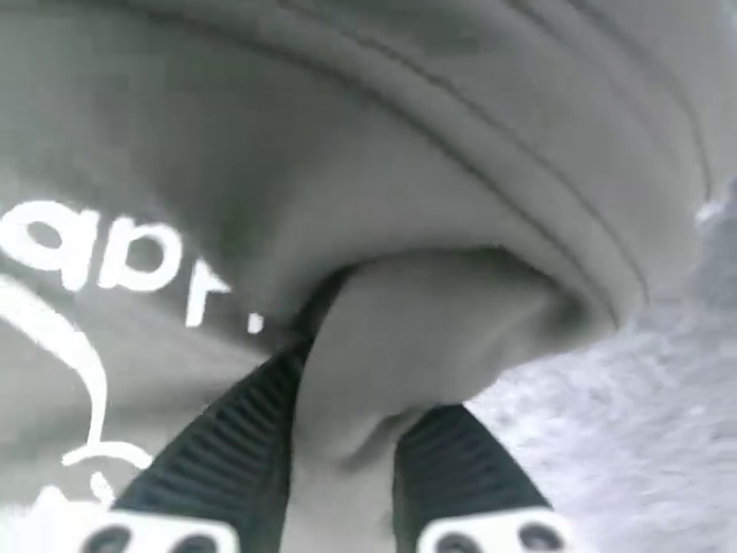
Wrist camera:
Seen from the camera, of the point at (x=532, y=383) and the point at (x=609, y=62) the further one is the point at (x=532, y=383).
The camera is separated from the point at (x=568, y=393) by 6 in.
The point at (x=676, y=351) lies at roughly 6 in from the camera.
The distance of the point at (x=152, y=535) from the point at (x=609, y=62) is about 4 in.
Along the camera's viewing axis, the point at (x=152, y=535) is 3 in out.
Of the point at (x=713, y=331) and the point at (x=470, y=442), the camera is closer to the point at (x=470, y=442).
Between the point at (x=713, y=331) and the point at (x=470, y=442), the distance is 3 in.
